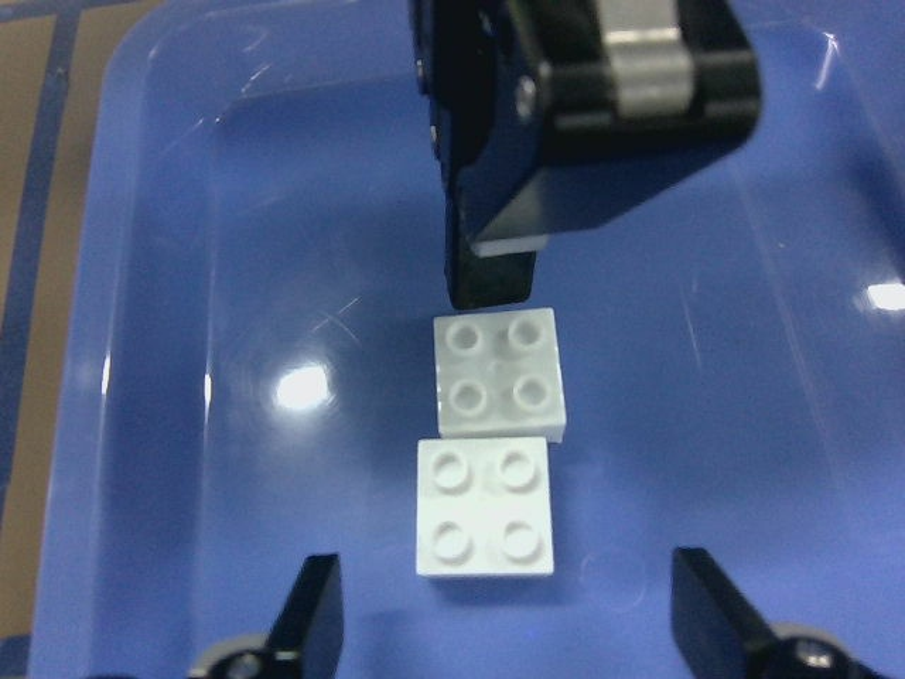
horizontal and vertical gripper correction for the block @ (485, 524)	left by 0.5 centimeters, up by 1.5 centimeters
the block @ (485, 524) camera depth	15.4 centimeters
